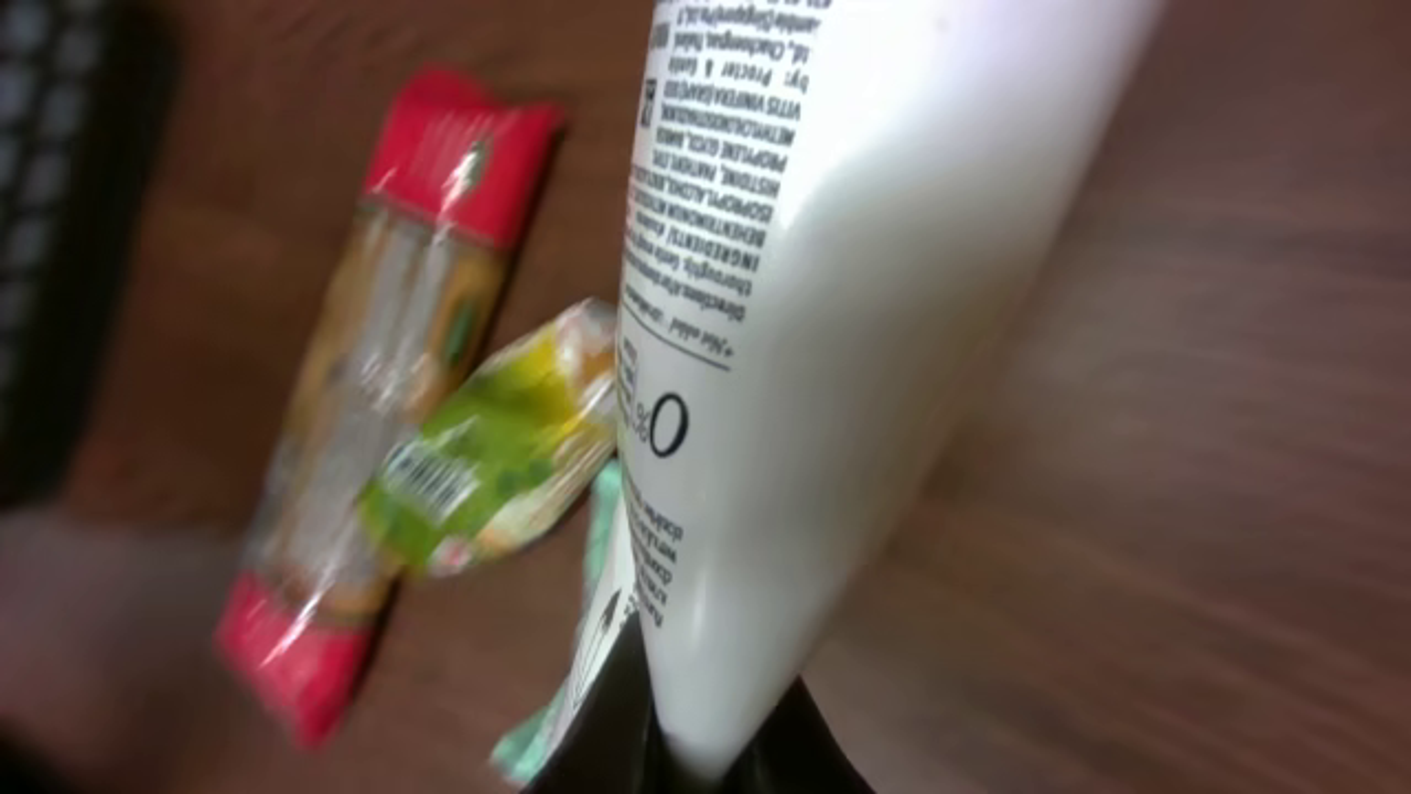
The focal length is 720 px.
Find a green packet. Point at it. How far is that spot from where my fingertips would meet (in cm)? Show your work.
Where the fingertips would meet: pixel (697, 656), depth ≈ 9.5 cm
Green packet: pixel (477, 484), depth ≈ 27.7 cm
Forward = object depth - fingertip depth = 27.7 - 9.5 = 18.2 cm
Right of the fingertips ≈ -8.6 cm
Down from the fingertips ≈ 0.0 cm
Straight-line distance = sqrt(forward^2 + right^2 + down^2) = sqrt(18.2^2 + (-8.6)^2 + 0.0^2) = 20.1 cm
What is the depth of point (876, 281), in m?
0.064
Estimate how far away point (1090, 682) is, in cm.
23.2
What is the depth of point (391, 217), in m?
0.308
